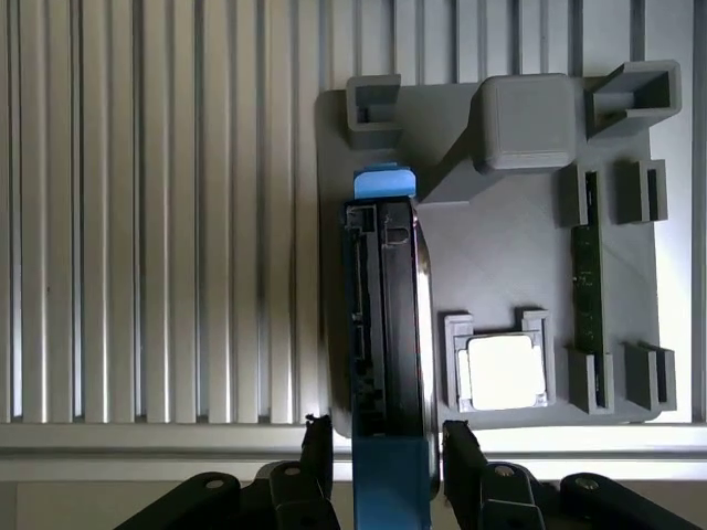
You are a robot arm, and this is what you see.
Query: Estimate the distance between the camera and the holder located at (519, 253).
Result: 267 mm.
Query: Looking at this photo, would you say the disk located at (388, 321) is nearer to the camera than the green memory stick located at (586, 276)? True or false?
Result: True.
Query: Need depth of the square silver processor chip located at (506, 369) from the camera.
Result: 253 mm.
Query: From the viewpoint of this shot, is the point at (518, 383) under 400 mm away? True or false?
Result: True.
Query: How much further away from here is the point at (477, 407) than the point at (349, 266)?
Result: 127 mm.
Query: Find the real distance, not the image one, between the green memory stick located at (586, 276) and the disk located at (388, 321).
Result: 184 mm.
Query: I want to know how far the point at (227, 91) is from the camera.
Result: 276 mm.
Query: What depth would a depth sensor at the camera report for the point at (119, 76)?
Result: 277 mm.
